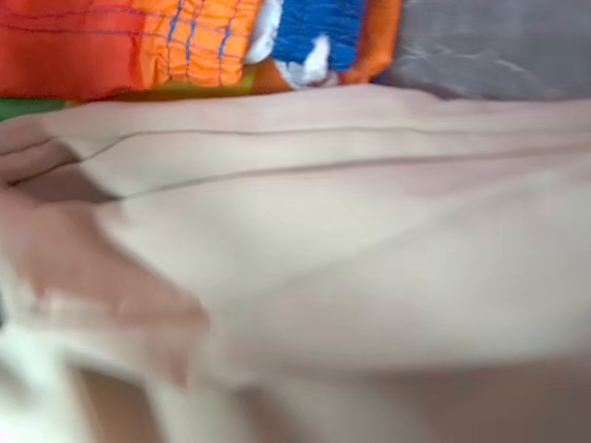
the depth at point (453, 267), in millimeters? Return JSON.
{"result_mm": 173}

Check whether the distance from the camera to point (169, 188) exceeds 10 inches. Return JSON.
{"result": false}

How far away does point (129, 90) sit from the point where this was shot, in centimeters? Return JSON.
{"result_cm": 17.1}

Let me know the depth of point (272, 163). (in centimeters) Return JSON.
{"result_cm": 16.9}

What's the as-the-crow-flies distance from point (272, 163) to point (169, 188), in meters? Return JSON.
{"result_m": 0.034}

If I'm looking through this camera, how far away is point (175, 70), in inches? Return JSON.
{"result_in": 6.7}

